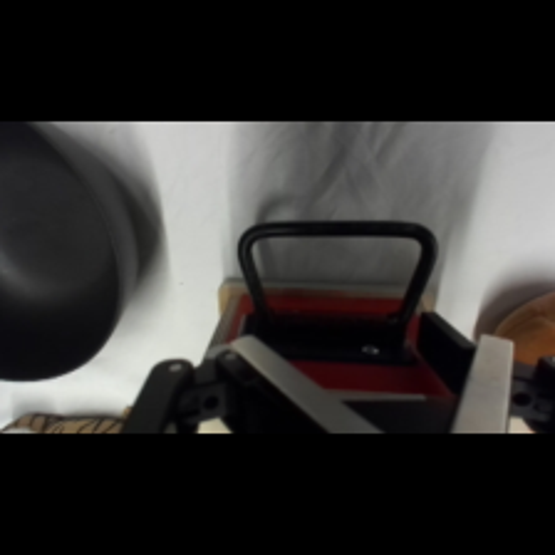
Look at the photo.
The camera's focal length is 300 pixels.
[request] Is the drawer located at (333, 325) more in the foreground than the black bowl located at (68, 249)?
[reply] yes
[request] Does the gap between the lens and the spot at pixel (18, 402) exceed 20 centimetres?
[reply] yes
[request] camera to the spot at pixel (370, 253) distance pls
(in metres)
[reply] 0.211 metres
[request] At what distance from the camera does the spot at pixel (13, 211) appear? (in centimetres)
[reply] 21.4 centimetres
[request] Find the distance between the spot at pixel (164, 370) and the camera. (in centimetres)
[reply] 9.9 centimetres
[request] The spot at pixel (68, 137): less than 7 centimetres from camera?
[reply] no
